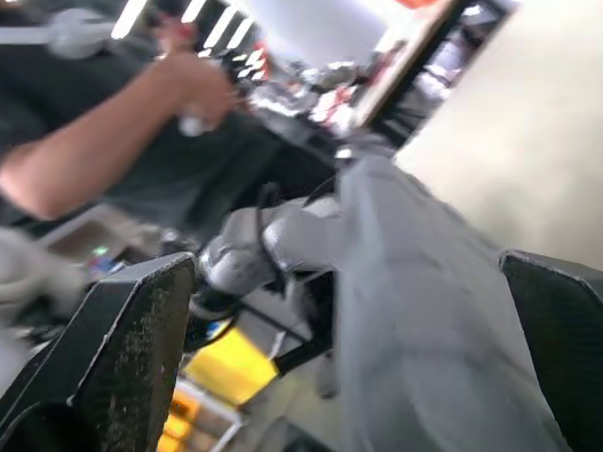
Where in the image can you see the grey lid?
(419, 343)

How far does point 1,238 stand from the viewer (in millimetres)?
375

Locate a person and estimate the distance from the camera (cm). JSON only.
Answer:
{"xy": [74, 136], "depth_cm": 64.6}

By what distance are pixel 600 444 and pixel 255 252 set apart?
324 mm

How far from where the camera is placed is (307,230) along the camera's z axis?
0.284 m

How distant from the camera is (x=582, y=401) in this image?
0.070 m

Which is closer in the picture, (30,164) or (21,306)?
(21,306)

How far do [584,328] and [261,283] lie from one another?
1.121 feet

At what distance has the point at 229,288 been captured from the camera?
1.320ft

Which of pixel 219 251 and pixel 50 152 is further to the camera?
pixel 50 152

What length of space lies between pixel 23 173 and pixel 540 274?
2.391 feet

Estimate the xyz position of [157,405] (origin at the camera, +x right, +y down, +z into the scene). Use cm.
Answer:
(-2.4, 3.0, 7.4)

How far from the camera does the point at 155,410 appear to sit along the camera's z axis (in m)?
0.074

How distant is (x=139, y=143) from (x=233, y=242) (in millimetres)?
381

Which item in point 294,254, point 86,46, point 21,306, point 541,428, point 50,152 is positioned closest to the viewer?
point 541,428

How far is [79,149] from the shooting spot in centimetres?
64.3

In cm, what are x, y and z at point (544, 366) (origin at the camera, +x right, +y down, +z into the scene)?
(4.6, 2.7, 8.3)

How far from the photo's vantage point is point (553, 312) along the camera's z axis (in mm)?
80

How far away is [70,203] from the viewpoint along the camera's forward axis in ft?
2.221
